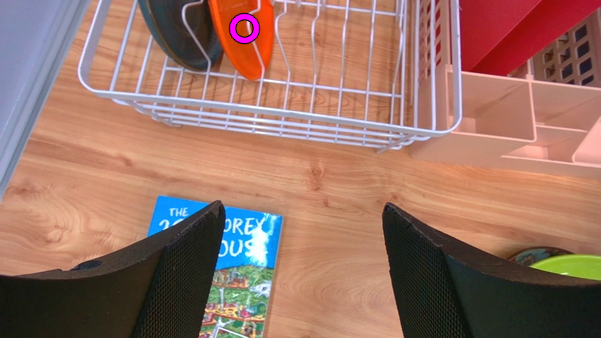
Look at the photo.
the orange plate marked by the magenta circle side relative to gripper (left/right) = left
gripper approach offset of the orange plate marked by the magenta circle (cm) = 20.7
